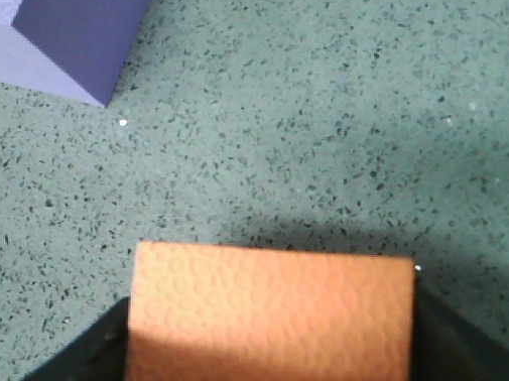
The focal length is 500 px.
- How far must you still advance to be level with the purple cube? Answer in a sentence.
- In the pointing direction, the distance still to close between the jaws and the purple cube is 70 millimeters.
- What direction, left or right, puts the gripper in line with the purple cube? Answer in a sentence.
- Relative to the end effector, the purple cube falls on the left.
